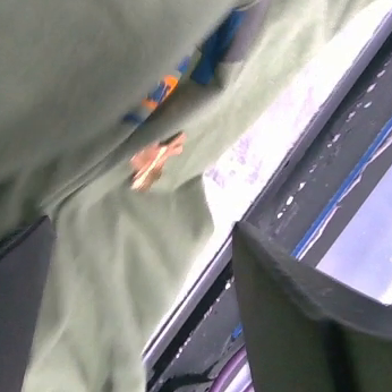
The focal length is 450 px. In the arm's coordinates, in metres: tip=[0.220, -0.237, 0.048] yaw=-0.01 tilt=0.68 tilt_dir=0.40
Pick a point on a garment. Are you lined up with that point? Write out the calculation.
Garment: at (81, 39)
Going straight down, the gripper lands at: (102, 192)
Gap right in the picture ≈ -0.025 m
Gap up in the picture ≈ 0.075 m
Picture right, in the arm's axes = (cos(yaw), sin(yaw)) = (cos(-0.01), sin(-0.01)) = (1.000, -0.010)
Picture up, in the arm's axes = (-sin(yaw), cos(yaw)) = (0.010, 1.000)
Move = gap right × picture right + gap up × picture up = -0.025 × (1.000, -0.010) + 0.075 × (0.010, 1.000) = (-0.024, 0.075) m
New position = tip + move = (0.220, -0.237) + (-0.024, 0.075) = (0.196, -0.162) m
Distance to move = √((-0.024)² + 0.075²) = 0.079 m
Lined up (within 0.02 m)? 0.079 ≥ 0.02, so no
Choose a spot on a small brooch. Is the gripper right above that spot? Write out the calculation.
Small brooch: at (155, 161)
Going straight down, the gripper lands at: (102, 192)
Gap right in the picture ≈ 0.026 m
Gap up in the picture ≈ 0.002 m
Picture right, in the arm's axes = (cos(yaw), sin(yaw)) = (cos(-0.01), sin(-0.01)) = (1.000, -0.010)
Picture up, in the arm's axes = (-sin(yaw), cos(yaw)) = (0.010, 1.000)
Move = gap right × picture right + gap up × picture up = 0.026 × (1.000, -0.010) + 0.002 × (0.010, 1.000) = (0.026, 0.002) m
New position = tip + move = (0.220, -0.237) + (0.026, 0.002) = (0.246, -0.235) m
Distance to move = √(0.026² + 0.002²) = 0.026 m
Lined up (within 0.02 m)? 0.026 ≥ 0.02, so no
